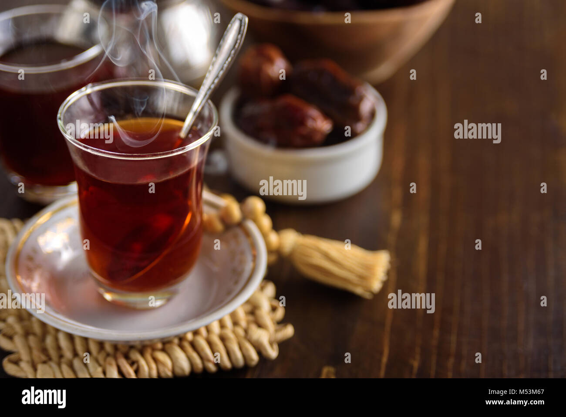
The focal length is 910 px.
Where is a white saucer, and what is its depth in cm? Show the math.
Location: (114, 323)
Opposite edges: (8, 275), (259, 282)
Span in pixels = sqrt((259 - 8)**2 + (282 - 275)**2) = 251 px
Real span ~ 11.3 cm
Distance from the camera = focal length * real span / span in pixels = 910 * 11.3 / 251 = 41.0 cm
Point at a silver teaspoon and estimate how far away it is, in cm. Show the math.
Location: (218, 66)
Opposite edges: (181, 137), (244, 15)
Span in pixels = sqrt((244 - 181)**2 + (137 - 15)**2) = 137 px
Real span ~ 5.9 cm
Distance from the camera = focal length * real span / span in pixels = 910 * 5.9 / 137 = 39.2 cm
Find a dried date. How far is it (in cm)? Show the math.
Location: (284, 121)
Opposite edges: (237, 115), (331, 129)
Span in pixels = sqrt((331 - 237)**2 + (129 - 115)**2) = 95 px
Real span ~ 5.0 cm
Distance from the camera = focal length * real span / span in pixels = 910 * 5.0 / 95 = 47.9 cm
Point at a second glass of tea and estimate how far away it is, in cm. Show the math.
Location: (139, 185)
Opposite edges: (132, 79), (145, 307)
Span in pixels = sqrt((145 - 132)**2 + (307 - 79)**2) = 228 px
Real span ~ 9.8 cm
Distance from the camera = focal length * real span / span in pixels = 910 * 9.8 / 228 = 39.1 cm
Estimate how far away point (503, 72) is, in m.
0.629
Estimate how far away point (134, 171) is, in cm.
37.2
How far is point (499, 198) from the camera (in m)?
0.501
